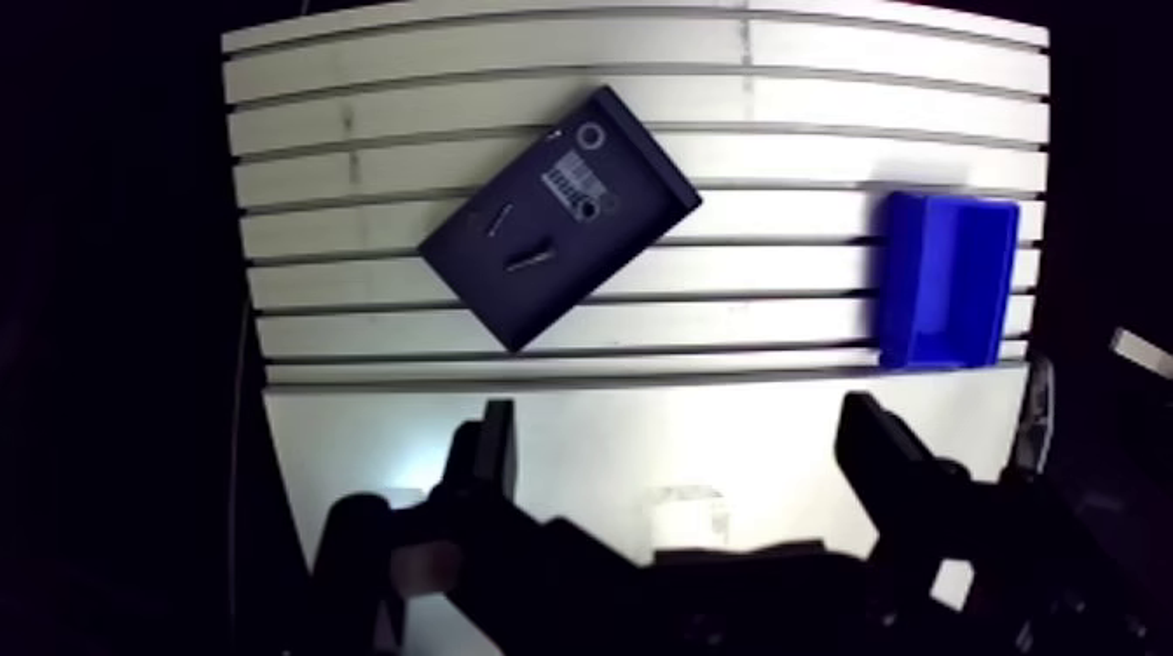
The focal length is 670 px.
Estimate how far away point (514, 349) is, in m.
0.583
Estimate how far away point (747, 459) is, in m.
0.626
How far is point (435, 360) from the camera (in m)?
0.620
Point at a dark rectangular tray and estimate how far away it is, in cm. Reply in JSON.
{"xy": [641, 171], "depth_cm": 55.1}
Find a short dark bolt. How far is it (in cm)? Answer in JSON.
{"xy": [531, 262], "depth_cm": 56.8}
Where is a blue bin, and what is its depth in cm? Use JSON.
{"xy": [945, 280], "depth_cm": 57.2}
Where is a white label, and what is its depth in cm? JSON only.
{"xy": [582, 173], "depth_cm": 55.2}
